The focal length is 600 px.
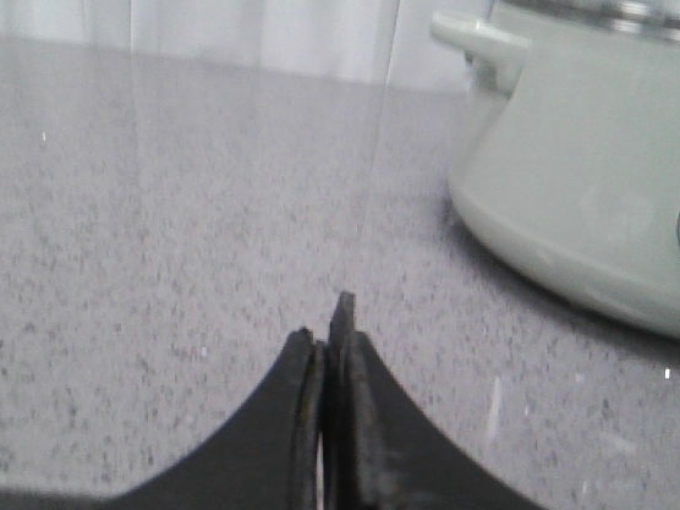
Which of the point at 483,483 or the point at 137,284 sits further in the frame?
the point at 137,284

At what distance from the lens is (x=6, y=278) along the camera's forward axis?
0.901ft

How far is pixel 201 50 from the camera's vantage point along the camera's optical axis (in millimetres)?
750

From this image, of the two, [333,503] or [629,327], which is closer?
[333,503]

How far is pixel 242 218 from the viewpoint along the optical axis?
0.363m

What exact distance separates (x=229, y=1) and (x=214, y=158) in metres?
0.359

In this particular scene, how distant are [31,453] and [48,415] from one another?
1.7 centimetres

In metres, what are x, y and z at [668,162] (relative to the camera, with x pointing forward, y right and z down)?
(0.246, 0.134, -0.038)

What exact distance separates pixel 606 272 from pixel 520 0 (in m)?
0.139

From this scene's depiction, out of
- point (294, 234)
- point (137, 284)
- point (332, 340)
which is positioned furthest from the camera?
point (294, 234)

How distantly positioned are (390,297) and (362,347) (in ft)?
0.642

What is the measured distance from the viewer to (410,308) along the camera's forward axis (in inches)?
11.60

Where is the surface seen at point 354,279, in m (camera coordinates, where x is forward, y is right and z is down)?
(0.313, 0.007, 0.013)

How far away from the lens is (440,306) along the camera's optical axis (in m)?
0.300

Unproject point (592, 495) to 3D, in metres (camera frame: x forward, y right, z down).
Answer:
(0.204, 0.084, 0.080)

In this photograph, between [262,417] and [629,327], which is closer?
[262,417]

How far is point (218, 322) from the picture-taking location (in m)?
0.264

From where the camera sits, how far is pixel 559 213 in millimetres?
280

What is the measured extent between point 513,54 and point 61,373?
24.0 centimetres

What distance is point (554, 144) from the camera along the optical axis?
0.910ft

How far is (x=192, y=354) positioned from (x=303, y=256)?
103 mm

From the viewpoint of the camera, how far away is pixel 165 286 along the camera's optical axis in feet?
0.935

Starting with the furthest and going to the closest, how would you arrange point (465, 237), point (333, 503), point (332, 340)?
point (465, 237), point (332, 340), point (333, 503)
